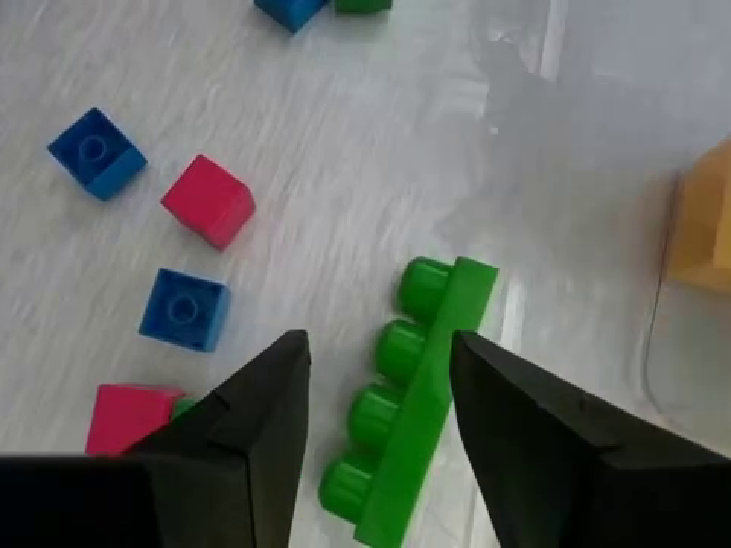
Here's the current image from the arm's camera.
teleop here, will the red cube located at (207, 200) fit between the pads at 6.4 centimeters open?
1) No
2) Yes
2) Yes
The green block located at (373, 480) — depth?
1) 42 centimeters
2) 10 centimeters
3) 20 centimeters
3) 20 centimeters
